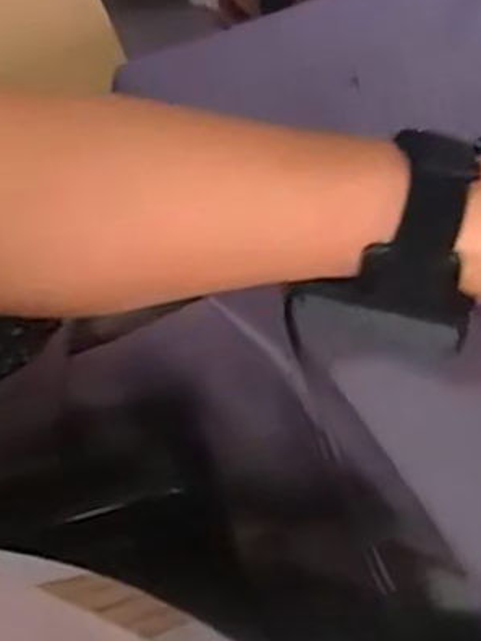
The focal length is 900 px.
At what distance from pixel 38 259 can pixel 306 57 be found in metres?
0.268

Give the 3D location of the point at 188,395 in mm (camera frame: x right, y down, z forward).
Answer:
(-29, 43, 527)

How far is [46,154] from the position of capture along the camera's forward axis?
30.3 centimetres

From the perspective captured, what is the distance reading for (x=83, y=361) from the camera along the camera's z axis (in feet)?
1.636

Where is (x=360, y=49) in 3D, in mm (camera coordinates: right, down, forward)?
(70, -159, 524)

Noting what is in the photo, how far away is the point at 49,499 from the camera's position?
0.417 m

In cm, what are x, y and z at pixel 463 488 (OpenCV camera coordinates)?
(9.5, 7.1, 37.6)

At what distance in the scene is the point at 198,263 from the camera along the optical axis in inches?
12.72

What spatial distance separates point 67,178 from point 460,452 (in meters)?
0.197

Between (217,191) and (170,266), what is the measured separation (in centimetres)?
3.4

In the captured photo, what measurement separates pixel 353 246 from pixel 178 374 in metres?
0.234

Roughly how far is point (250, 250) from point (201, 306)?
20.4 cm

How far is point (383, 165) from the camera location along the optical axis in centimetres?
30.5

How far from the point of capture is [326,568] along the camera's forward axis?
51.4cm

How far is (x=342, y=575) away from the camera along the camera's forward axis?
0.509m

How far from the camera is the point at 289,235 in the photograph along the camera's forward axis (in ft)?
1.014

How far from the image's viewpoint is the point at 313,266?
0.323 m
